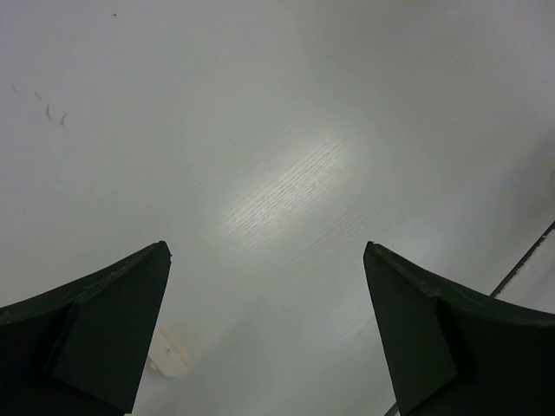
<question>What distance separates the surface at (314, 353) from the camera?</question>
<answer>0.364 meters</answer>
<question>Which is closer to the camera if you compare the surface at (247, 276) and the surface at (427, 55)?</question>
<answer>the surface at (247, 276)</answer>
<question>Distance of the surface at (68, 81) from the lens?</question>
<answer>0.366 meters</answer>
